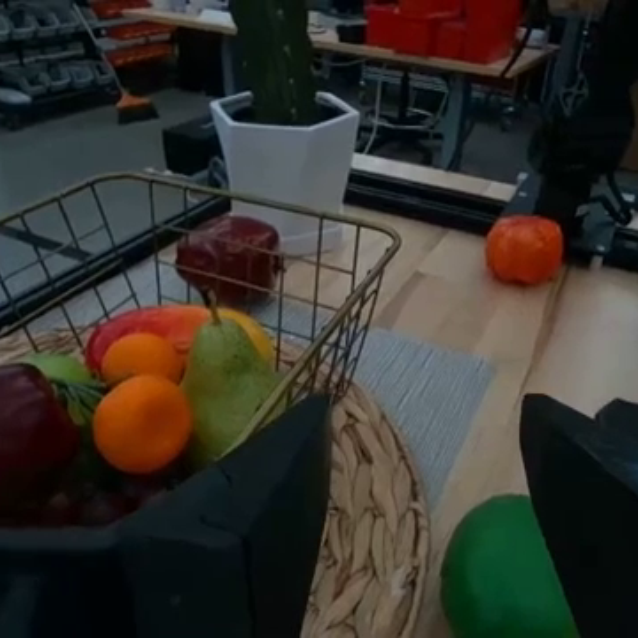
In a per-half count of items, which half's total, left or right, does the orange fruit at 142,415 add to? left
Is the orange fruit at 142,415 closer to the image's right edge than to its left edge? no
